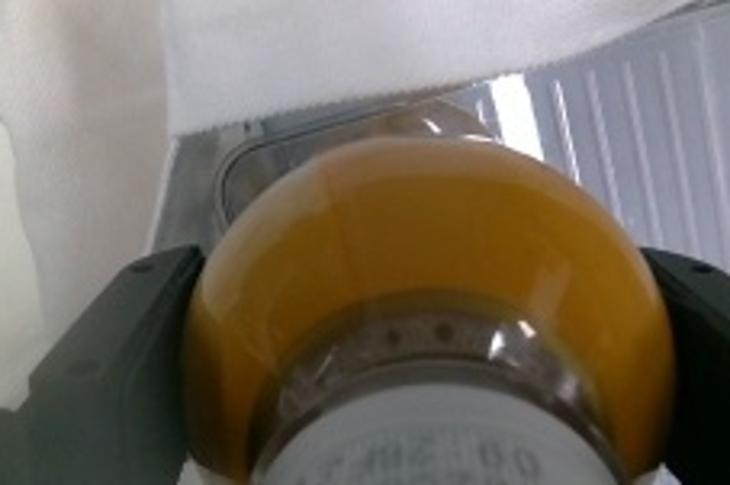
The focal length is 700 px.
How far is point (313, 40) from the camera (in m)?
0.111
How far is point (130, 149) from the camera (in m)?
0.148
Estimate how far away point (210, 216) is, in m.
0.138
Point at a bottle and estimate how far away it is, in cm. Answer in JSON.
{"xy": [426, 342], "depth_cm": 6.9}
